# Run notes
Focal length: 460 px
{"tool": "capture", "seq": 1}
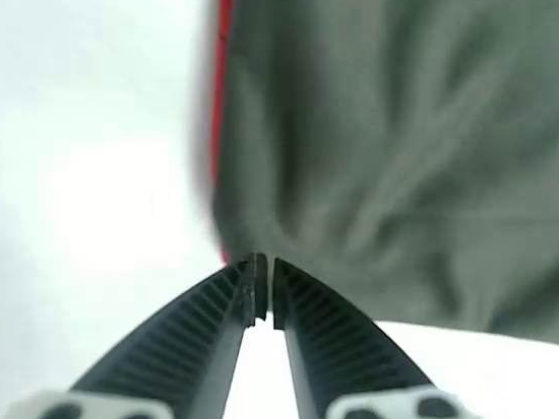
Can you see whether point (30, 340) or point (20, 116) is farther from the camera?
Point (30, 340).

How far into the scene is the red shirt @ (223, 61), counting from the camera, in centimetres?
15.8cm.

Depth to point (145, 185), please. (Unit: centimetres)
17.9cm.

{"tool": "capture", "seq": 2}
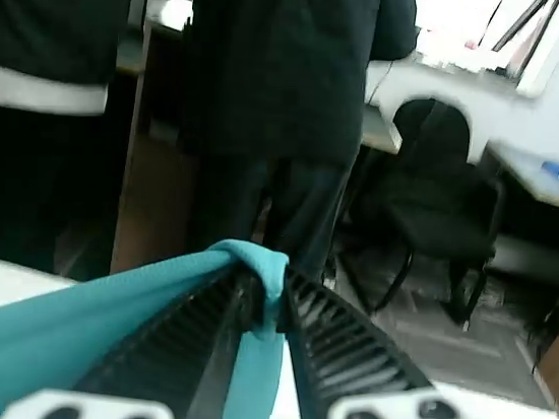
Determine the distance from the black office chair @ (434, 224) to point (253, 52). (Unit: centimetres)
125.3cm.

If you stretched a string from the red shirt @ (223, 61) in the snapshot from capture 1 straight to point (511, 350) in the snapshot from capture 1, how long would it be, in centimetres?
17.1cm.

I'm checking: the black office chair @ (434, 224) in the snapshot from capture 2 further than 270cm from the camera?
Nope.

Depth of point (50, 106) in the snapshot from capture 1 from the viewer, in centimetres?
16.9cm.

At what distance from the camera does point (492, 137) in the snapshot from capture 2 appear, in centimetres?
219.5cm.

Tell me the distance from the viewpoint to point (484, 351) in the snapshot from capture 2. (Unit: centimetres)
181.4cm.

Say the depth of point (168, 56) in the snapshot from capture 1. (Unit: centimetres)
16.3cm.

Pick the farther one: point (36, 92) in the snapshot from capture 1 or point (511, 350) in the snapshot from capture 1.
Point (511, 350) in the snapshot from capture 1.

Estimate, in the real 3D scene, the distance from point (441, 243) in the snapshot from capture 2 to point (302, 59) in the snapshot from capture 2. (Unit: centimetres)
111.0cm.

